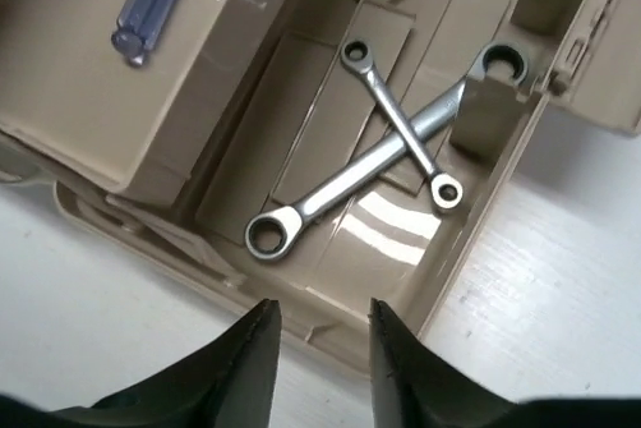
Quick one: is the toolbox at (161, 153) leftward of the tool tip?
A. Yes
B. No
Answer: A
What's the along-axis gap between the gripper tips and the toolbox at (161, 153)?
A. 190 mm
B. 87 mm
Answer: B
